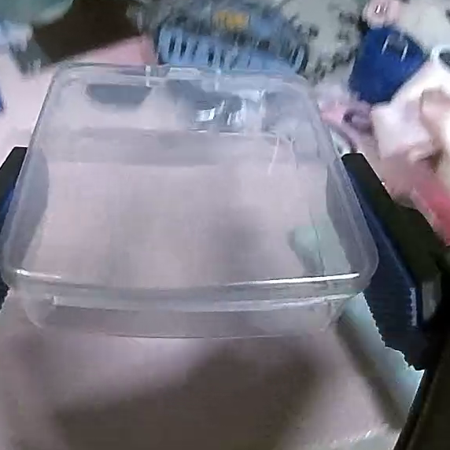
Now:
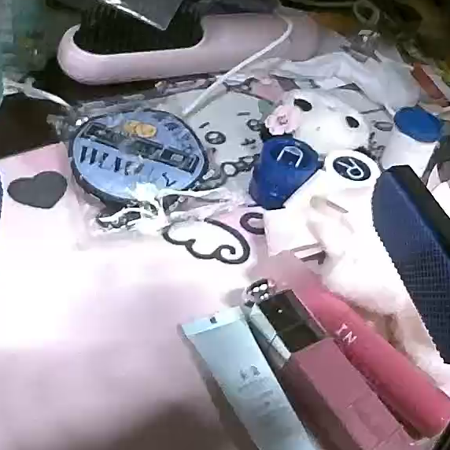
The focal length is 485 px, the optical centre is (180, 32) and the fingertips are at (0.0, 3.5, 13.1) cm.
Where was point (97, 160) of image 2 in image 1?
[188, 51]
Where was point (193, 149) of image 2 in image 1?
[290, 40]
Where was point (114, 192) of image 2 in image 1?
[208, 87]
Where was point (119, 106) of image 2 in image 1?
out of view
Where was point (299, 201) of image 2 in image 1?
[407, 96]
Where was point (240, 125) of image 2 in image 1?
[331, 18]
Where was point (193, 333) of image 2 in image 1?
[308, 240]
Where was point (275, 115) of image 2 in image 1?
[372, 5]
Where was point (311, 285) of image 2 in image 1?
[430, 188]
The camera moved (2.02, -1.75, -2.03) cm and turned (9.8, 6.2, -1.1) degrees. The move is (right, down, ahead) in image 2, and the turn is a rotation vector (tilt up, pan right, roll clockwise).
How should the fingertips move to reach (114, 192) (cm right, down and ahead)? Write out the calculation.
Same point in image 1: (208, 87)
Lens distortion: too large to triangulate
Depth ≈ 21.0 cm
Right of the camera ≈ -3.0 cm
Down from the camera ≈ 7.2 cm
Offset = (right, down, depth) - fingertips = (-3.0, 7.2, 21.0) - (0.0, 3.5, 13.1) = (-3.0, 3.7, 7.9) cm
Between the fingers? no
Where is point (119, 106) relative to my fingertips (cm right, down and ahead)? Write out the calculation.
Same point in image 1: out of view, so can't triangulate
Depth ≈ 26.0 cm
Right of the camera = (x - centre x) × depth / focal length = (119 - 180) × 26.0 / 485 = -3.3 cm
Down from the camera = (y - centre y) × depth / focal length = (106 - 32) × 26.0 / 485 = 4.0 cm
Offset = (right, down, depth) - fingertips = (-3.3, 4.0, 26.0) - (0.0, 3.5, 13.1) = (-3.3, 0.5, 12.9) cm
Between the fingers? no
